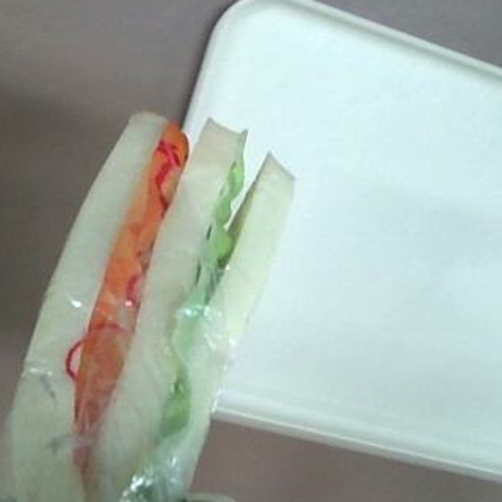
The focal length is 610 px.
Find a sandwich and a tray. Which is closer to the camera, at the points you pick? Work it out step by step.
Sandwich: pixel (146, 328), depth ≈ 11.4 cm
Tray: pixel (443, 250), depth ≈ 39.5 cm
Comparison: 11.4 < 39.5
Closer to the camera: sandwich
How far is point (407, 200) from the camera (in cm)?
38.3
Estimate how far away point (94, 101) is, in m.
0.353
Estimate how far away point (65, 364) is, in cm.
11.2
